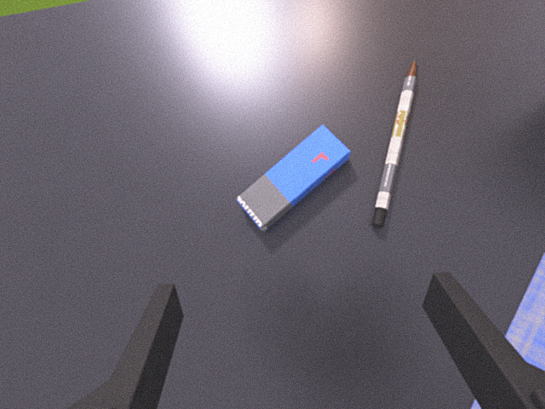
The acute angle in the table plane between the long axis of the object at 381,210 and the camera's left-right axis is 74 deg.
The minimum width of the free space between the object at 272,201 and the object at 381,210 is 2.5 centimetres.
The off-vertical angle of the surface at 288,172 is 90 deg.
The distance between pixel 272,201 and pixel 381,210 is 7.2 centimetres.
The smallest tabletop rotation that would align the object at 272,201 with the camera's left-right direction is 40 deg.
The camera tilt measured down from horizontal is 75 deg.
